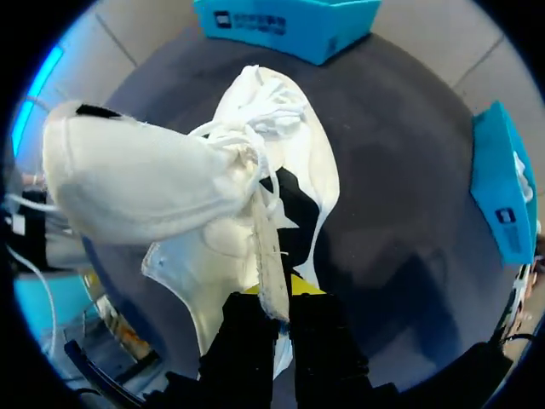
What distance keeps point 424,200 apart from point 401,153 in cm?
8.5

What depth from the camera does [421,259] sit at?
0.22 metres

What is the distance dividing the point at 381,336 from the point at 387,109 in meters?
0.39

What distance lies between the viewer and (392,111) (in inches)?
9.65

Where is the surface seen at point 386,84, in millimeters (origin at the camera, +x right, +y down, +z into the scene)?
(205, -252, 253)

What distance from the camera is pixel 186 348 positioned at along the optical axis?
0.672 feet

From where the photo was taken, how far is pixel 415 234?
221 millimetres

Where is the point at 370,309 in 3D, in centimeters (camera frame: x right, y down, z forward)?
(12.6, 14.5, 21.0)

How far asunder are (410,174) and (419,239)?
0.10 meters

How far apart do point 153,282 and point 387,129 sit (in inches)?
18.18

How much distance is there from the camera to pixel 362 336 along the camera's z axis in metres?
0.20

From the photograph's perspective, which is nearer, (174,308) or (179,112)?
(174,308)

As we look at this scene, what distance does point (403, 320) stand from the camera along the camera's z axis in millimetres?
204

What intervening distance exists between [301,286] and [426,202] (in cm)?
26.3

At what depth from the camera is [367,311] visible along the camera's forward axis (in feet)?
0.69

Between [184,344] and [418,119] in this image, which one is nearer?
[184,344]

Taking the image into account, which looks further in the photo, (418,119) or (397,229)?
(418,119)

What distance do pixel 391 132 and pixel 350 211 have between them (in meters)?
0.16

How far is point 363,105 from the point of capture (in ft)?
0.81

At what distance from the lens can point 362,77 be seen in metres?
0.26

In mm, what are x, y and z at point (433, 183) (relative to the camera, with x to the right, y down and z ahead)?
(256, -45, 229)
